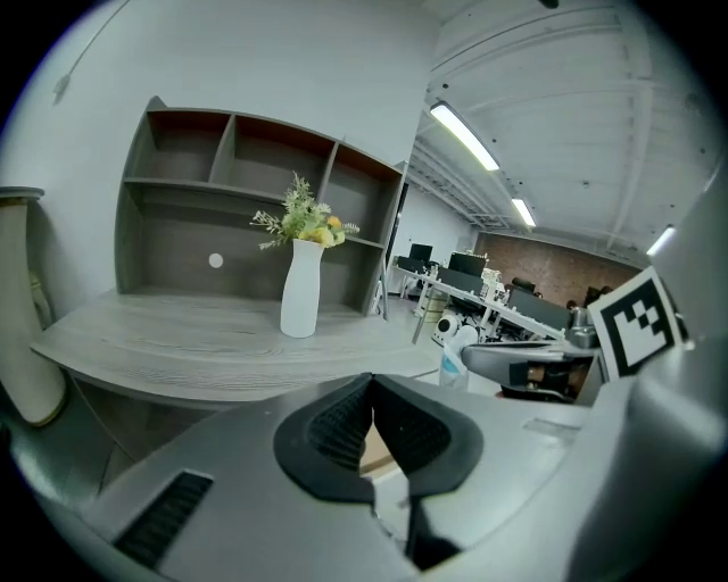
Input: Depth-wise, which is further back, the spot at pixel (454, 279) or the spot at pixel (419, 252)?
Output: My answer is the spot at pixel (419, 252).
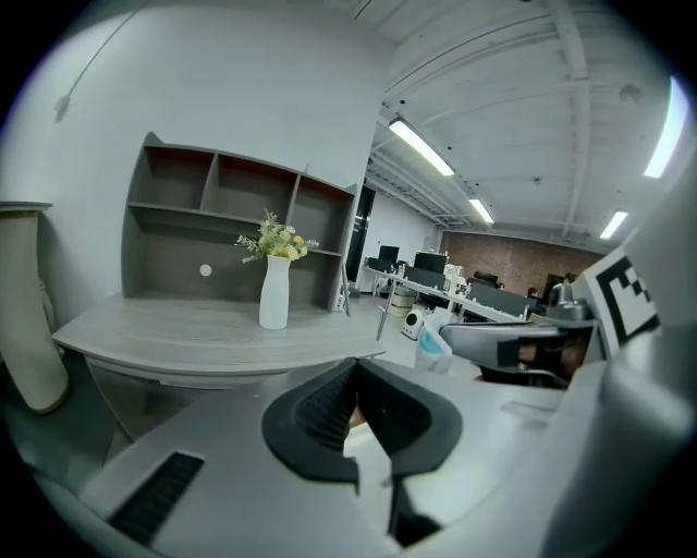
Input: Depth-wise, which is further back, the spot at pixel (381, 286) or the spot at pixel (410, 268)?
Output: My answer is the spot at pixel (381, 286).
